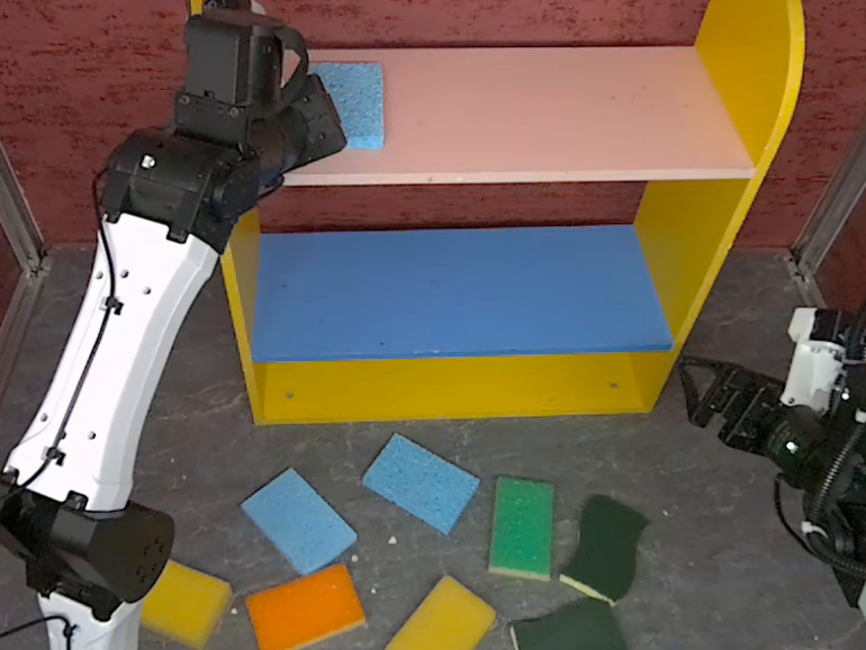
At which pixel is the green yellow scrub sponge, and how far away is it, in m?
(523, 525), 0.939 m
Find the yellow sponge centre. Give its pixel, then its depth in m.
(444, 635), 0.864 m
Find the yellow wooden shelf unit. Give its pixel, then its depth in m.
(478, 223), 1.236 m
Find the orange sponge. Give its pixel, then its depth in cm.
(306, 611), 87.7 cm
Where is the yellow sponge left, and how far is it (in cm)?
(187, 605), 87.7 cm
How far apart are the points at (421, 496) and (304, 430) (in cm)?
18.1
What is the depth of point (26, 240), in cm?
124.3
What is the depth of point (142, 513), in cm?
53.7
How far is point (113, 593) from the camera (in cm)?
53.7
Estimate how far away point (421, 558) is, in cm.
93.5
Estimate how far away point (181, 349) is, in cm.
112.6
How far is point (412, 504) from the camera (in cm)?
96.4
